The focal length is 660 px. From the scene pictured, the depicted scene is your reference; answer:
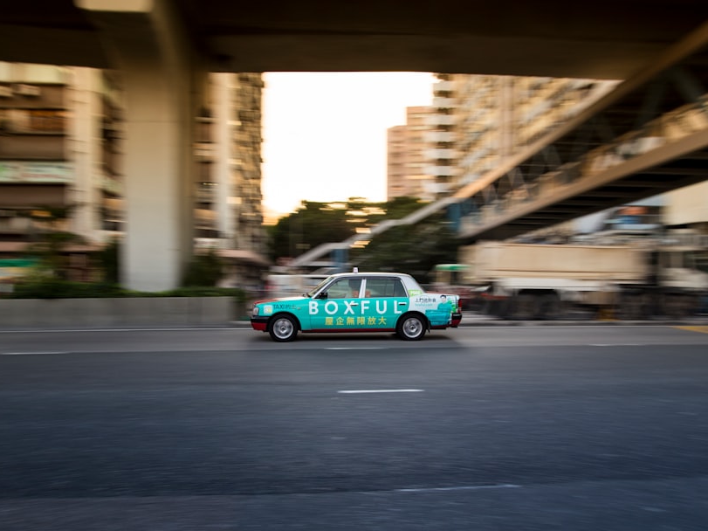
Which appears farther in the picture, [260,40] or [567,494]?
[260,40]

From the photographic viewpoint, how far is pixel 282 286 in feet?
97.9

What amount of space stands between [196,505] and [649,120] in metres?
23.1

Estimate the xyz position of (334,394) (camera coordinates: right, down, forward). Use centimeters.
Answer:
(-22, 149, 759)

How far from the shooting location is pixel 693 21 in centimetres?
1973

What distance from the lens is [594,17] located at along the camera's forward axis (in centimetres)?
1963

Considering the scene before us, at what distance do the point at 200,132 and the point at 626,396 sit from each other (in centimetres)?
4356

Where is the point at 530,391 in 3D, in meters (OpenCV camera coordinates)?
(2.10, 1.50, 7.81)

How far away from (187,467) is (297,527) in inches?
55.3

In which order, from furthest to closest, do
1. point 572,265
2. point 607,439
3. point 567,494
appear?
point 572,265 > point 607,439 > point 567,494

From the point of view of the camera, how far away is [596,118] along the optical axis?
2579cm

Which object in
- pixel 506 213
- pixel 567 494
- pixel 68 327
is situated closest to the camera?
pixel 567 494

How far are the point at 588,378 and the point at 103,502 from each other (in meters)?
6.61

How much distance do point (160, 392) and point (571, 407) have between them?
4.65 meters

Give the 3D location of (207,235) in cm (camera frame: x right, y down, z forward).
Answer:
(-982, -201, 4405)

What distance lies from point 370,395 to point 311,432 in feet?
5.79

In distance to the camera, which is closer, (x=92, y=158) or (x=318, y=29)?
(x=318, y=29)

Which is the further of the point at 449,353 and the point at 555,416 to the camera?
the point at 449,353

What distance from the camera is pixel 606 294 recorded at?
21.9m

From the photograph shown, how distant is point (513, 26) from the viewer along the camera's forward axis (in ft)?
63.9

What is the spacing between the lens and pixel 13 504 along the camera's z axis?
4153mm

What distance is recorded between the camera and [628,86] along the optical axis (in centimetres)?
2226

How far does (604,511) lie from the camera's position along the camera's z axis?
4.04 m
